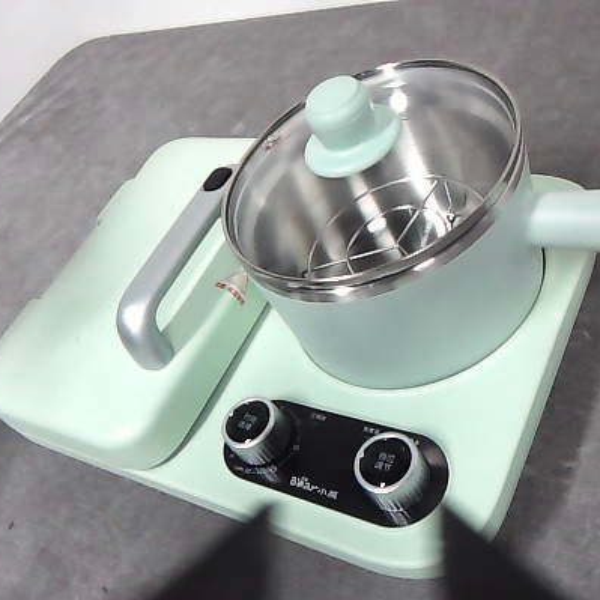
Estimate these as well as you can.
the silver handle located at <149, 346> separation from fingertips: 28.3 cm
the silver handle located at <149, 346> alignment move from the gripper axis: left 11.3 cm, down 5.9 cm
